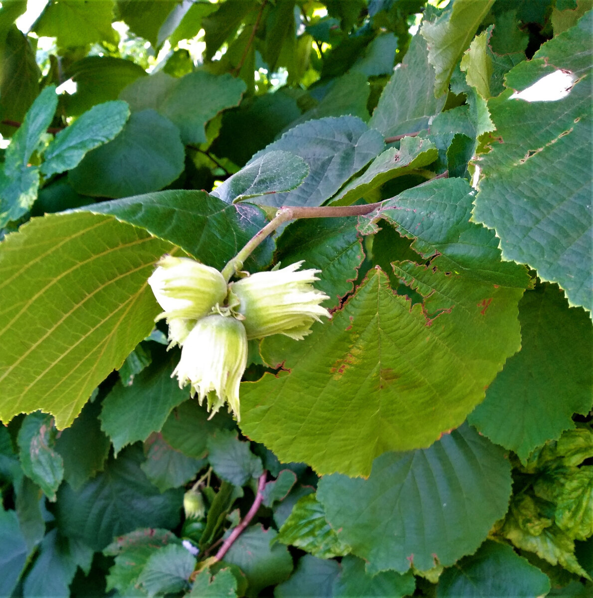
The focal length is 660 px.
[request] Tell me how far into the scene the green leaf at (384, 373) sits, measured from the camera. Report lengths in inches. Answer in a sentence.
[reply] The camera is separated from the green leaf at (384, 373) by 9.2 inches.
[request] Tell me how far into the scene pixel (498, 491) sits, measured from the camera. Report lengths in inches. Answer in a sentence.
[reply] The camera is separated from pixel (498, 491) by 13.2 inches.
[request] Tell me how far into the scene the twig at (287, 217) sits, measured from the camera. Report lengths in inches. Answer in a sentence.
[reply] The camera is separated from the twig at (287, 217) by 8.6 inches.
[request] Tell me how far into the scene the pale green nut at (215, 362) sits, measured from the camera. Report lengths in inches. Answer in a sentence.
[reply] The camera is separated from the pale green nut at (215, 362) by 7.8 inches.
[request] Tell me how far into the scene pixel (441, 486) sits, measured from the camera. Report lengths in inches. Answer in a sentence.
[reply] The camera is separated from pixel (441, 486) by 13.8 inches.
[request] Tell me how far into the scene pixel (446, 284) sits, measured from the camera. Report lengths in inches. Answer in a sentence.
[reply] The camera is separated from pixel (446, 284) by 9.1 inches.
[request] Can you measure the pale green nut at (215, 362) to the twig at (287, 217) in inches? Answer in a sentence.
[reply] The segment joining the pale green nut at (215, 362) and the twig at (287, 217) has a length of 2.2 inches.
